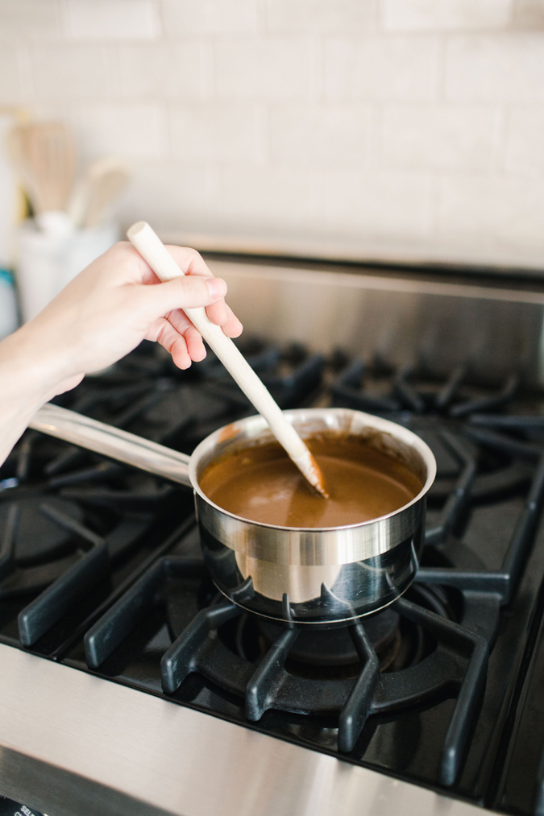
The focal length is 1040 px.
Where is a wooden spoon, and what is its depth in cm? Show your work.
Pixel: (230, 356)
Edge pixels: (134, 226), (325, 495)
Size in pixels = √((325 - 134)² + (495 - 226)²) = 330 px
True size ≈ 21.1 cm
Depth = focal length × true size / size in pixels = 1040 × 21.1 / 330 = 66.5 cm
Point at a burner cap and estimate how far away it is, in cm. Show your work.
Pixel: (337, 639)
Edge pixels: (269, 639), (397, 630)
Size in pixels = √((397 - 269)² + (639 - 630)²) = 128 px
True size ≈ 8.2 cm
Depth = focal length × true size / size in pixels = 1040 × 8.2 / 128 = 66.6 cm
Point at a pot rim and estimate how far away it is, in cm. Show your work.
Pixel: (318, 413)
Edge pixels: (188, 464), (433, 459)
Size in pixels = √((433 - 188)² + (464 - 459)²) = 245 px
True size ≈ 16.9 cm
Depth = focal length × true size / size in pixels = 1040 × 16.9 / 245 = 71.7 cm
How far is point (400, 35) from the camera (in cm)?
96.7
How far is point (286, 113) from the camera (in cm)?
105.8
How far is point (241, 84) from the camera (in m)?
1.069
